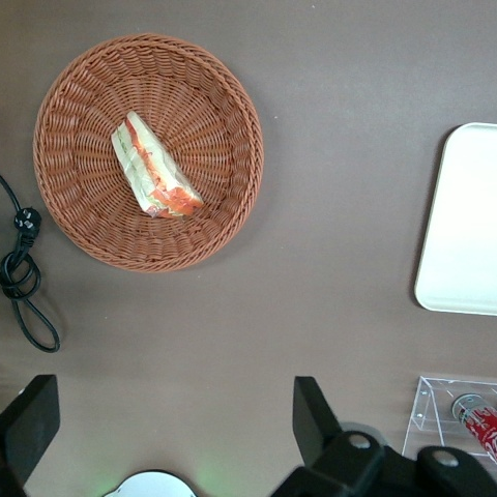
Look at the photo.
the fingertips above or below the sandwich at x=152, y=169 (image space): Below.
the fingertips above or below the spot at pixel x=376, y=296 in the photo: Below.
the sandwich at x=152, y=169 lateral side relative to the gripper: Left.
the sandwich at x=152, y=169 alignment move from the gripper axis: Left: 5.0 centimeters / up: 9.8 centimeters.
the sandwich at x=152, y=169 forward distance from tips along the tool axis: 31.7 centimeters.
